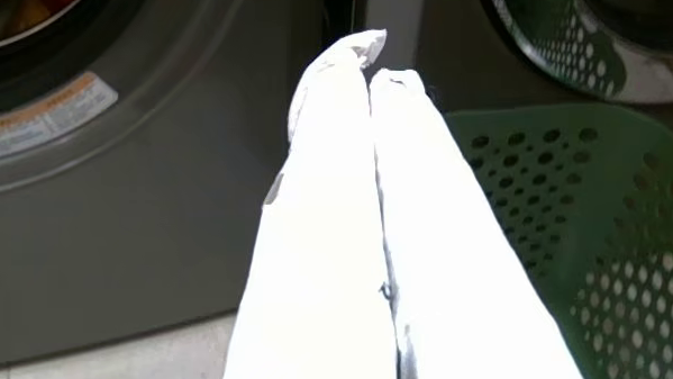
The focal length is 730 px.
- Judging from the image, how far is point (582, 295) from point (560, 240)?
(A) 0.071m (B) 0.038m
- A
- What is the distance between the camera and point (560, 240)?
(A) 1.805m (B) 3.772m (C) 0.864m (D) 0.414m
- C
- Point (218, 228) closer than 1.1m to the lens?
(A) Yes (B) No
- A
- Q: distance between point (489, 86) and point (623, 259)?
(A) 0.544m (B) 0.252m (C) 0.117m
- B
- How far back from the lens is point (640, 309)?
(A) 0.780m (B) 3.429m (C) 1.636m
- A
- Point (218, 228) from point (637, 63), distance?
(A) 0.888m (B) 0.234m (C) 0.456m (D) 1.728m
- C
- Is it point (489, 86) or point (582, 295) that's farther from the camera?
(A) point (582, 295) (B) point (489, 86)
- A
